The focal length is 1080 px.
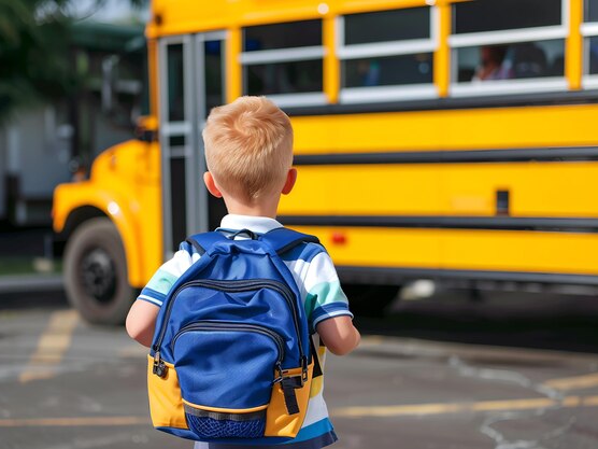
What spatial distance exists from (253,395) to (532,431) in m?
3.09

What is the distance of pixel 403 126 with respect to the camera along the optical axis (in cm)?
705

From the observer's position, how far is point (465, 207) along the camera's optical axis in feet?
22.4

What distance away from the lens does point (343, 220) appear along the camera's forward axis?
285 inches

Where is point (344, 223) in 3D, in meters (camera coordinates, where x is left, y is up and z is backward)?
(-0.31, 0.01, -7.25)

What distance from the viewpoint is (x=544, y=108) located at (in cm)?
655

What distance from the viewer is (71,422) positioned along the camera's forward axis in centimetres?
535

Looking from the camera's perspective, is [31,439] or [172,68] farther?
[172,68]

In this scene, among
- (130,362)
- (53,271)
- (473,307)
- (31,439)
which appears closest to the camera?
(31,439)

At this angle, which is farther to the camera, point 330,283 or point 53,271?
point 53,271

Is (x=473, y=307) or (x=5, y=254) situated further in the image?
(x=5, y=254)

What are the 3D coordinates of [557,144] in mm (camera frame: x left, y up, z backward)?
(-1546, 476, -6473)

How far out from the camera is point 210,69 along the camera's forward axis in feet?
26.0

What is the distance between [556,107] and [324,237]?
1.79 metres

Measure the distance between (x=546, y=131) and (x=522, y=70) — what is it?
456 millimetres

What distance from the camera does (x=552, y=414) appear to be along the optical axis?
544 centimetres

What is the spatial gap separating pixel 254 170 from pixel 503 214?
4556 mm

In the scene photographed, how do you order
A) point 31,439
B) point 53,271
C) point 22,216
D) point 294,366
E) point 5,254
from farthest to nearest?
point 22,216, point 5,254, point 53,271, point 31,439, point 294,366

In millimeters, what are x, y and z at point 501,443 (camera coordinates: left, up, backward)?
(-905, -975, -4833)

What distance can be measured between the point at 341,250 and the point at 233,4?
1.94 m

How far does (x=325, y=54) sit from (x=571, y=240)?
208cm

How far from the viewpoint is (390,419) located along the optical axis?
17.5ft

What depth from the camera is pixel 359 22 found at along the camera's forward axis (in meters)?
7.15
